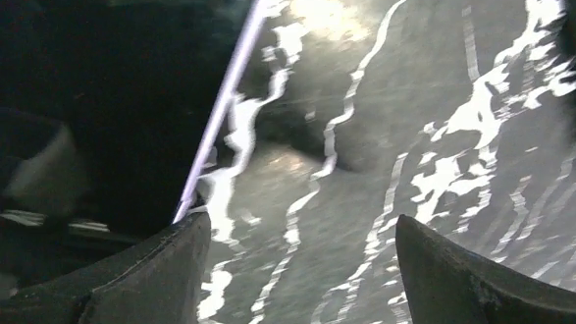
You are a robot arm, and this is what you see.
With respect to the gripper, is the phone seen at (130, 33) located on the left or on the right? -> left
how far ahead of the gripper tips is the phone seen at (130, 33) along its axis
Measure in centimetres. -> approximately 2.2 cm
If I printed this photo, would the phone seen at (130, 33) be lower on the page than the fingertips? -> no
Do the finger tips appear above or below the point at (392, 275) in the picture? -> above
